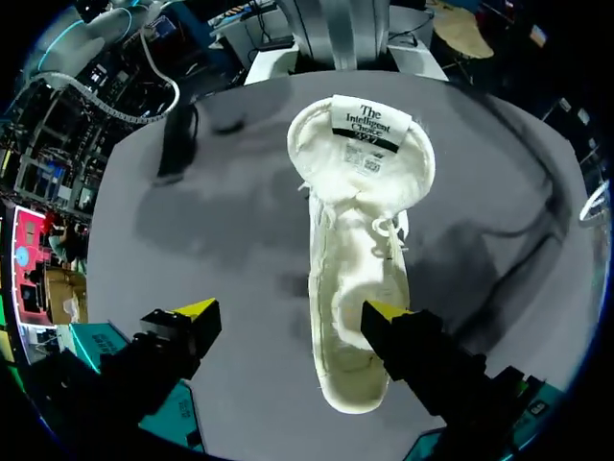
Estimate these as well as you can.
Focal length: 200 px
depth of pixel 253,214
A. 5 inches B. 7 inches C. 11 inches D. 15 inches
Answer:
C.
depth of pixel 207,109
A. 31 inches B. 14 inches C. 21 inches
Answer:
B.
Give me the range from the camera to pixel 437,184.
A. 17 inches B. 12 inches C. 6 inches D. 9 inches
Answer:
D.
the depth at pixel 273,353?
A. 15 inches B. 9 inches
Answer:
B.
